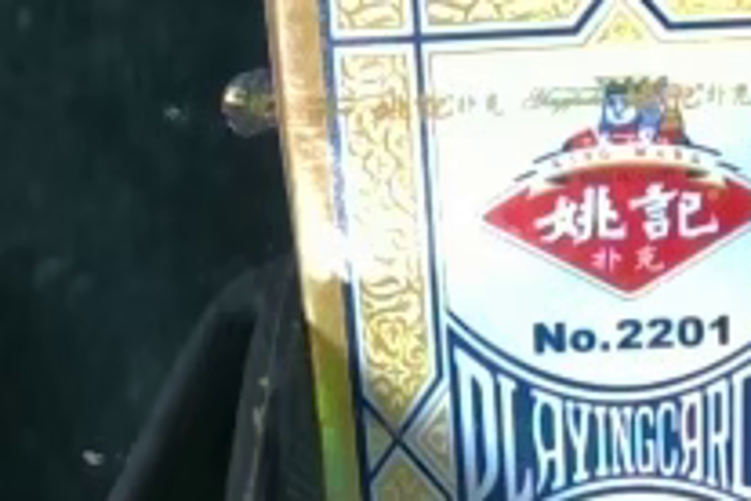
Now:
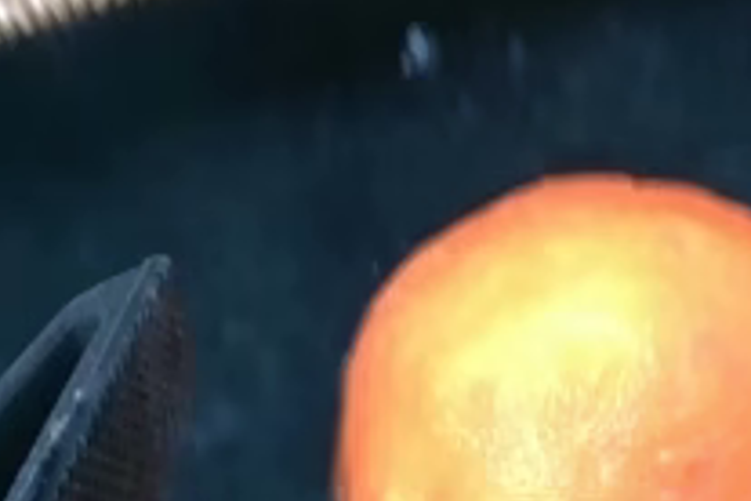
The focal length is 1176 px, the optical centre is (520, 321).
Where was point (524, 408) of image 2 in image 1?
out of view
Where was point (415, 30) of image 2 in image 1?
out of view
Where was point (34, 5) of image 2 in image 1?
out of view
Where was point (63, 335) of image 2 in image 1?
on the gripper
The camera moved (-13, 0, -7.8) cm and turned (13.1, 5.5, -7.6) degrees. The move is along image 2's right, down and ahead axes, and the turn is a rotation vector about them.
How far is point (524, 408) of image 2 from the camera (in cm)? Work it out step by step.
In image 1: out of view, so can't triangulate
Depth ≈ 12.3 cm
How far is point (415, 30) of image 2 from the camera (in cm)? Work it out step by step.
In image 1: out of view, so can't triangulate
Depth ≈ 18.5 cm
